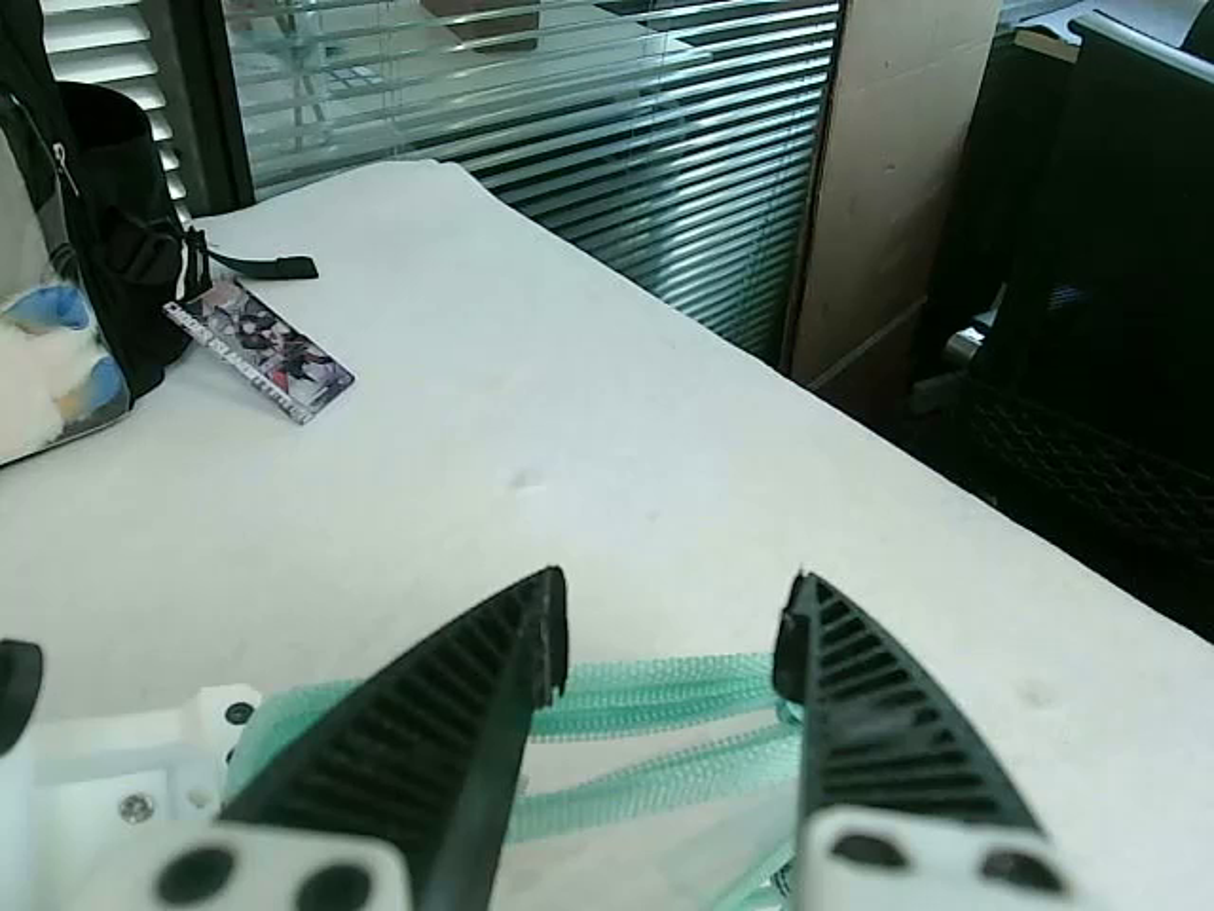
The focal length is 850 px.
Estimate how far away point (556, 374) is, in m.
0.531
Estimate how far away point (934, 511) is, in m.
0.478
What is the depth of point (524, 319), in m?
0.570
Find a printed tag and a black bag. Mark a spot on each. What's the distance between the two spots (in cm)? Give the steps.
Printed tag: at (258, 344), depth ≈ 48.2 cm
Black bag: at (95, 209), depth ≈ 41.6 cm
Difference across the image ≈ 7.6 cm
Depth difference = 48.2 − 41.6 = 6.6 cm
Distance = √(difference across the image² + depth difference²) = √(7.6² + 6.6²) = 10.1 cm
